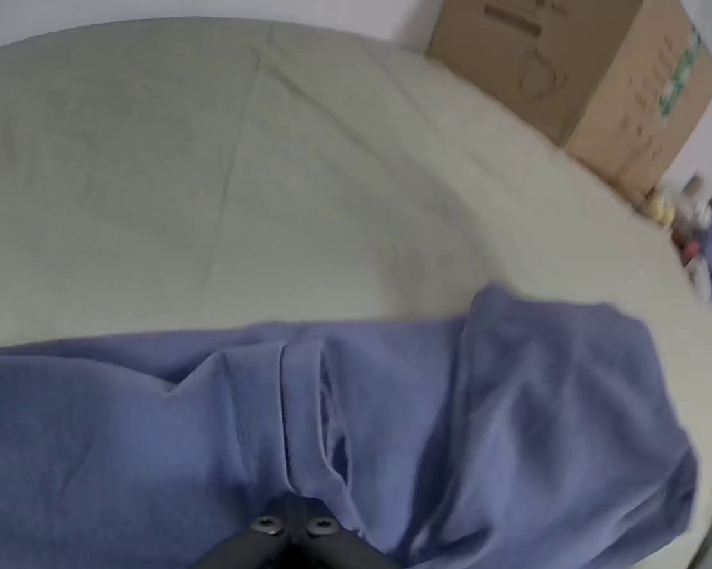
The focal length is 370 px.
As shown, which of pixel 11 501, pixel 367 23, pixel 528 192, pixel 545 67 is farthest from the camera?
pixel 367 23

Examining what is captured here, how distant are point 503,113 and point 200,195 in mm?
717

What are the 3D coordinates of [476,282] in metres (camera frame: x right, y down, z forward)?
(0.080, -0.003, 0.237)

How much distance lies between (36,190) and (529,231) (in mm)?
394

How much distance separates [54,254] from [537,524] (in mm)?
266

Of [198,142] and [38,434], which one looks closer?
[38,434]

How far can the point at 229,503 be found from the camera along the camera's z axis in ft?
0.327

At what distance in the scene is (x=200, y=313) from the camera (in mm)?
152

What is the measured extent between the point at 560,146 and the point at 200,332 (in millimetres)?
783

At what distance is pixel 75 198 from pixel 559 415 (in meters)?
0.292

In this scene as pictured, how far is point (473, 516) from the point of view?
0.117 m

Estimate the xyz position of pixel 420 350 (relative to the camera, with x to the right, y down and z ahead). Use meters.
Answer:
(0.030, 0.030, 0.168)

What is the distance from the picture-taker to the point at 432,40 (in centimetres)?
97.0

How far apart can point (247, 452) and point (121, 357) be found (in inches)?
2.61

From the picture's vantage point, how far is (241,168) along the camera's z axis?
9.35 inches

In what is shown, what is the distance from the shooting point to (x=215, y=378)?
0.123 m

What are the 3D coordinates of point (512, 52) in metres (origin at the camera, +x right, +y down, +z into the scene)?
(0.385, -0.557, 0.722)

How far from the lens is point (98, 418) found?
99mm

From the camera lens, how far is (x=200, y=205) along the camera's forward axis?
20.0 cm

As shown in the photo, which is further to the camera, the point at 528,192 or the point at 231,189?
the point at 528,192

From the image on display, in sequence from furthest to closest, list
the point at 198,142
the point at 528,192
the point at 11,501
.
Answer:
the point at 528,192, the point at 198,142, the point at 11,501

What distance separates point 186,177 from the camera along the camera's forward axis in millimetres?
215

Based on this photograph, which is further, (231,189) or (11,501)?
(231,189)
